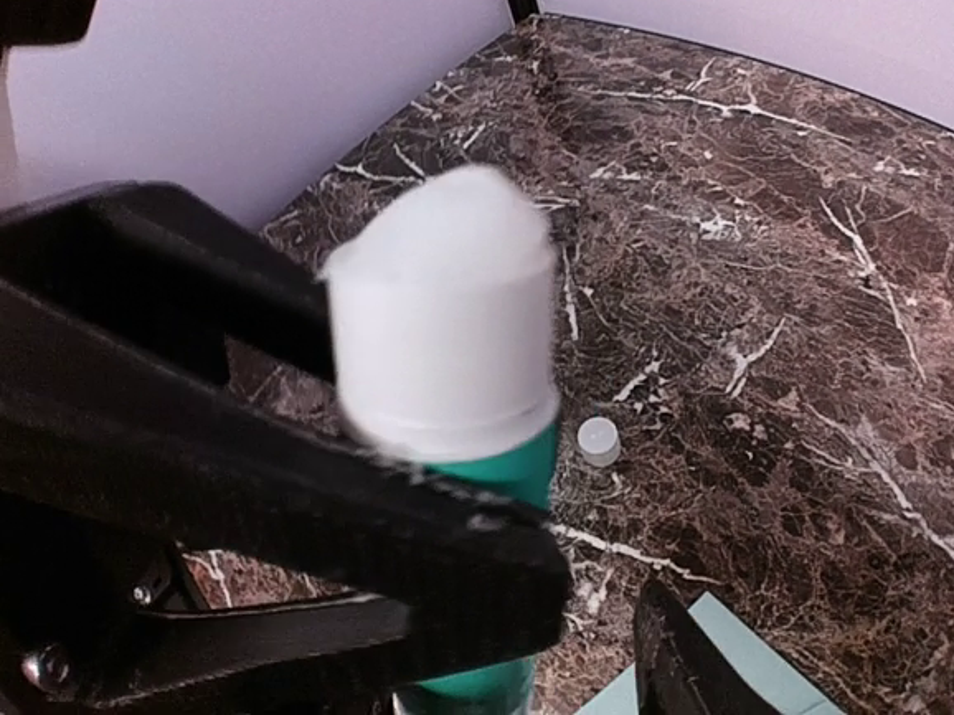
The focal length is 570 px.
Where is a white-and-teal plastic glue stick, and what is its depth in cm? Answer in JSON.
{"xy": [441, 289], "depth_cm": 4.6}
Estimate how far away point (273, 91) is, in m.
0.531
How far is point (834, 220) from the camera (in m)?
0.384
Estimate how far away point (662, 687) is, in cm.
7.7
